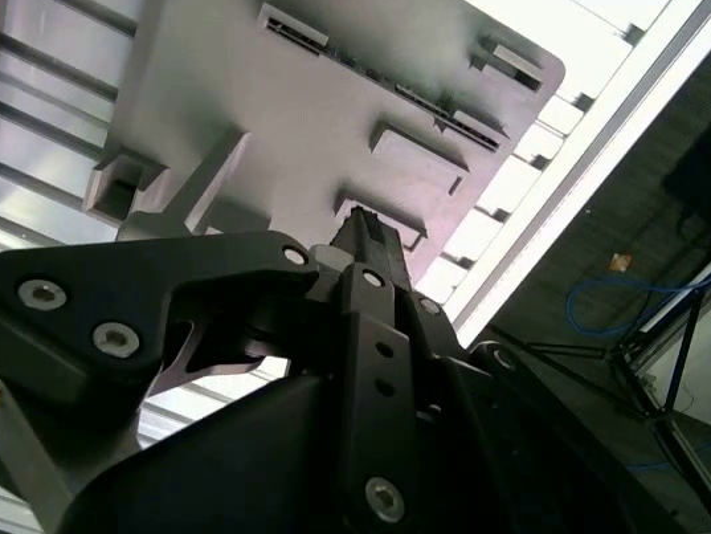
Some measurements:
Operator: Pixel x=650, y=387 and pixel x=215, y=504: which one is nearer to the camera?
Robot: Closer: pixel x=215, y=504
Operator: depth of pixel x=685, y=171
Robot: Approximately 1161 mm.
Operator: Estimate depth: pixel x=350, y=419.
Robot: I'd estimate 76 mm.
Operator: Find the depth of pixel x=653, y=54.
Robot: 291 mm, roughly.
Operator: Report the depth value at pixel x=381, y=428.
Robot: It's 78 mm away.
